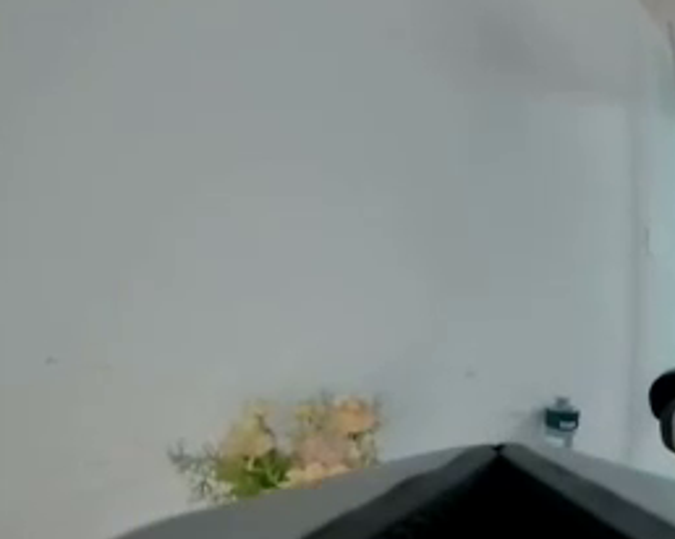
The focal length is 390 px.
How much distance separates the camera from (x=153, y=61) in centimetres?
44.2

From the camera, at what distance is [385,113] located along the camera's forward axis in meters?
0.56

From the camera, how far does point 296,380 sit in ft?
1.62

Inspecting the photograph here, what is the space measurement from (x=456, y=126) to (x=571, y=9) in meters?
0.63

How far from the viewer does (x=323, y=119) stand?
1.718 feet

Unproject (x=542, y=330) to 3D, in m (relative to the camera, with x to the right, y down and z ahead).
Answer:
(0.379, 0.123, 0.672)

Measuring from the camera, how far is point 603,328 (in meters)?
0.76

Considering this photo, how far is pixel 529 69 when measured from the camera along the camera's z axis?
27.68 inches

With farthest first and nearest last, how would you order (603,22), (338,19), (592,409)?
(603,22) → (592,409) → (338,19)

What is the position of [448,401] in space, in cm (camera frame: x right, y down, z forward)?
(16.1, 20.6, 57.9)

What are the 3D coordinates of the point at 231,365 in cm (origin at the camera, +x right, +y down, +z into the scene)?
(-12.2, 10.6, 46.7)

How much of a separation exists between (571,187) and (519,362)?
1.344 feet

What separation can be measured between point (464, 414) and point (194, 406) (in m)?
0.39

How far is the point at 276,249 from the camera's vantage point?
495 millimetres

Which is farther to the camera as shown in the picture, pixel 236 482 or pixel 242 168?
pixel 242 168

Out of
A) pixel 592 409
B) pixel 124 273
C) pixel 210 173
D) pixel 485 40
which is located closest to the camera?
pixel 124 273

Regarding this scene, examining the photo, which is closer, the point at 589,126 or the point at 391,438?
the point at 391,438

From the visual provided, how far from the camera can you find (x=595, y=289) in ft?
2.47

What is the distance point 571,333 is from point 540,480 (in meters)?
0.77

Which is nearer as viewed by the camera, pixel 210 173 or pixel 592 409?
pixel 210 173

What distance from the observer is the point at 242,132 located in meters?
0.48

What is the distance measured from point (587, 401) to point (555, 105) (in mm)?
678

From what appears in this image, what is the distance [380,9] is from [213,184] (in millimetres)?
377
